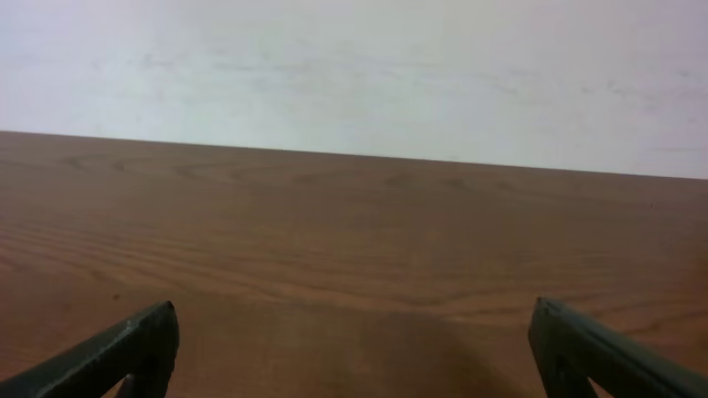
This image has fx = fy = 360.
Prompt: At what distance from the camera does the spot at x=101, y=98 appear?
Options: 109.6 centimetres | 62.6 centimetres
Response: 62.6 centimetres

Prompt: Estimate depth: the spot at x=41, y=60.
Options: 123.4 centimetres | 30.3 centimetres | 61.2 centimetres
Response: 61.2 centimetres

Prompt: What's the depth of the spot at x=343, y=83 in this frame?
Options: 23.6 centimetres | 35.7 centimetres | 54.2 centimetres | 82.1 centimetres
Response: 54.2 centimetres

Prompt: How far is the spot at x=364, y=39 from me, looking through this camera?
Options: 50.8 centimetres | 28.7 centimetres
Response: 50.8 centimetres

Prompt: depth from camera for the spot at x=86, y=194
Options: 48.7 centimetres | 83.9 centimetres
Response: 48.7 centimetres

